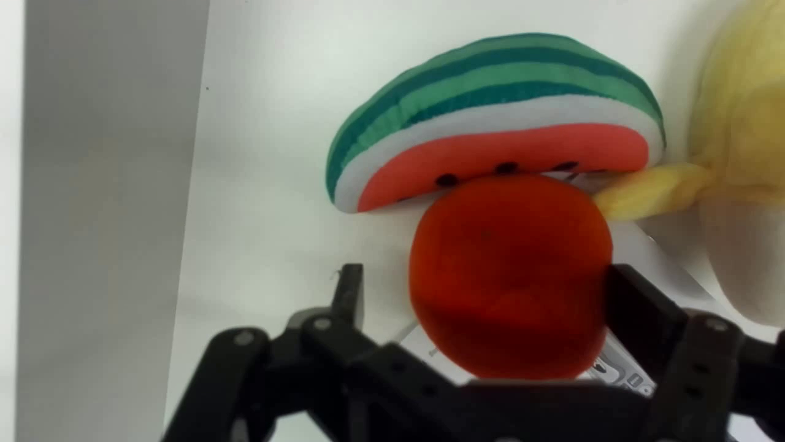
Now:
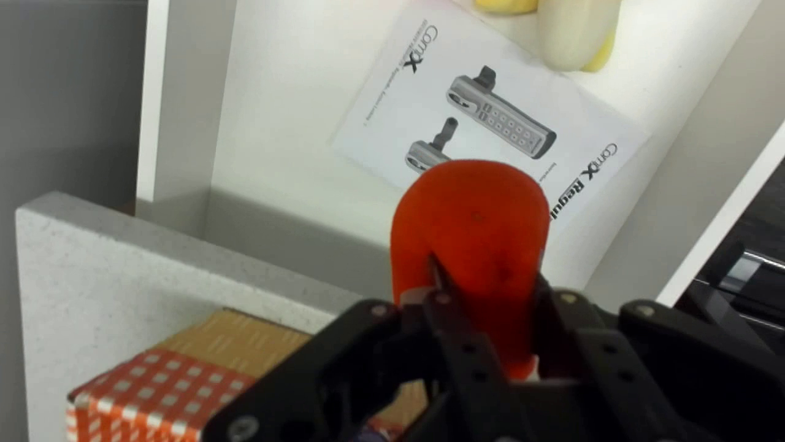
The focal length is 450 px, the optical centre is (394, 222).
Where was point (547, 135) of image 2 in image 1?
hidden
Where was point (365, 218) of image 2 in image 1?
out of view
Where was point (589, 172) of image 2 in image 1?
out of view
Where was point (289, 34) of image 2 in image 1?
[270, 271]
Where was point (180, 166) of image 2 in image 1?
out of view
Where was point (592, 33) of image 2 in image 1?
out of view
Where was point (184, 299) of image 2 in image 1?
out of view
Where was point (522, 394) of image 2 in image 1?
on the gripper
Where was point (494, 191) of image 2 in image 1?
moved
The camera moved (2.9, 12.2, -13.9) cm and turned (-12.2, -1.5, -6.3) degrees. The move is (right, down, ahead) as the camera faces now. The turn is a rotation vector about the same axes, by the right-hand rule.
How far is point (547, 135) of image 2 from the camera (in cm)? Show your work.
In image 1: hidden, so can't triangulate
Depth by eye ≈ 36.8 cm
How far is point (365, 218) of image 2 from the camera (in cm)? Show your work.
In image 1: out of view, so can't triangulate
Depth by eye ≈ 42.8 cm
